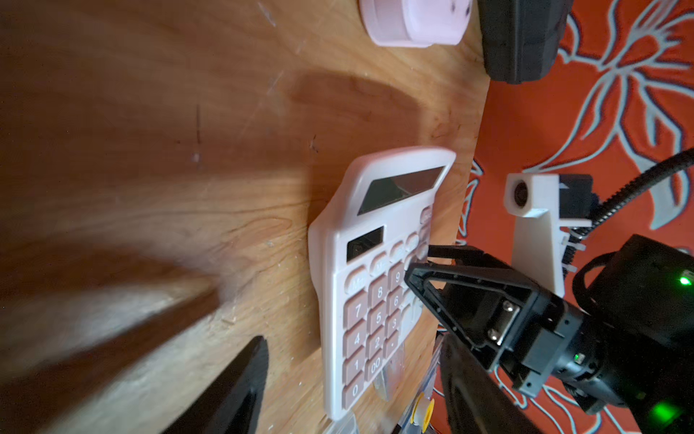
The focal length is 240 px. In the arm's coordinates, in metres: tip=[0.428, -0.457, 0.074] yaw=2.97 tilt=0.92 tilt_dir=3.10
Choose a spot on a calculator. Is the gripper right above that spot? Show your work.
Calculator: pixel (376, 293)
Going straight down, the gripper lands at: (272, 296)
Gap right in the picture: about 0.050 m
Gap up in the picture: about -0.016 m
Picture right, in the arm's axes = (cos(yaw), sin(yaw)) = (cos(2.97), sin(2.97)) = (-0.985, 0.171)
Picture up, in the arm's axes = (-sin(yaw), cos(yaw)) = (-0.171, -0.985)
Move = gap right * picture right + gap up * picture up = 0.050 * (-0.985, 0.171) + (-0.016) * (-0.171, -0.985) = (-0.047, 0.024) m
Goal = tip + move = (0.428, -0.457) + (-0.047, 0.024) = (0.381, -0.433) m
Length of the move = sqrt((-0.047)^2 + 0.024^2) = 0.053 m
Lined up (within 0.02 m)? 0.053 >= 0.02, so no
